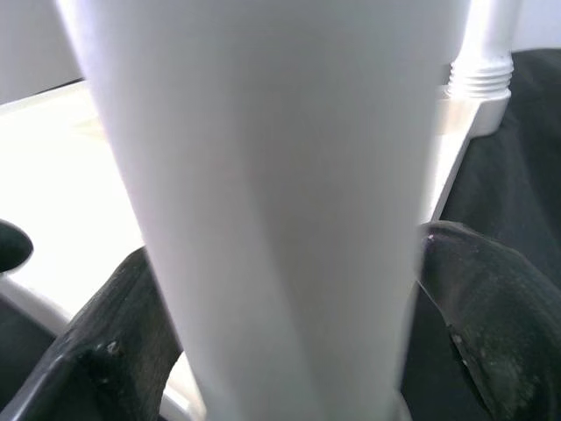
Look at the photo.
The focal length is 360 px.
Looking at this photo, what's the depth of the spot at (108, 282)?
0.069 m
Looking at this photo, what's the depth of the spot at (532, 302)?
0.057 m
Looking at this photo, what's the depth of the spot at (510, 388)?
0.063 m
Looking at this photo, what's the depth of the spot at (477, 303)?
0.069 m
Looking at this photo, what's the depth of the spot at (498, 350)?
0.063 m
